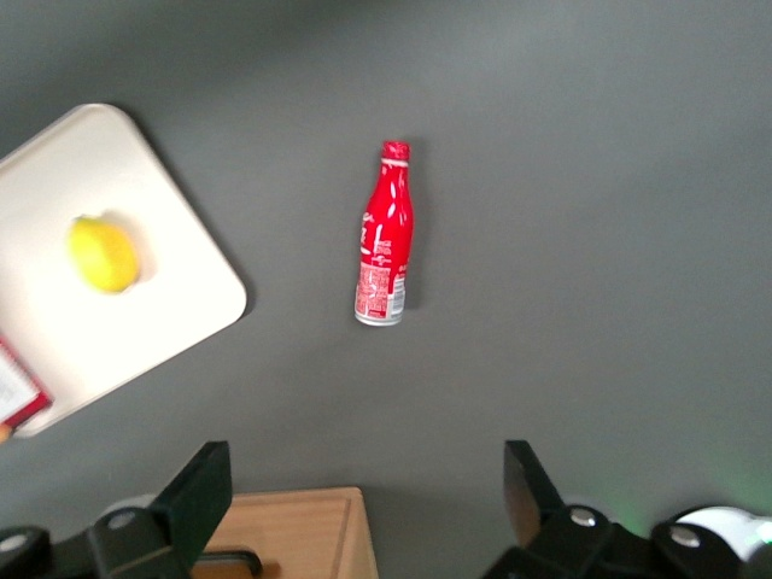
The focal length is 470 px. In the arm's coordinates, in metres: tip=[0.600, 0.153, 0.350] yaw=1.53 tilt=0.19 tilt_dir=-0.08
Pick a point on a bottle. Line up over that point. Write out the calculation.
Bottle: at (387, 220)
Spot straight below the gripper: (384, 246)
Gap right in the image ≈ 0.004 m
Gap up in the image ≈ 0.025 m
Image right, in the arm's axes = (cos(yaw), sin(yaw)) = (cos(1.53), sin(1.53)) = (0.041, 0.999)
Image up, in the arm's axes = (-sin(yaw), cos(yaw)) = (-0.999, 0.041)
Move = gap right × image right + gap up × image up = 0.004 × (0.041, 0.999) + 0.025 × (-0.999, 0.041) = (-0.025, 0.005) m
Goal = tip + move = (0.600, 0.153) + (-0.025, 0.005) = (0.575, 0.158) m
Length of the move = √((-0.025)² + 0.005²) = 0.025 m
Already lined up (within 0.02 m)? 0.025 ≥ 0.02, so no
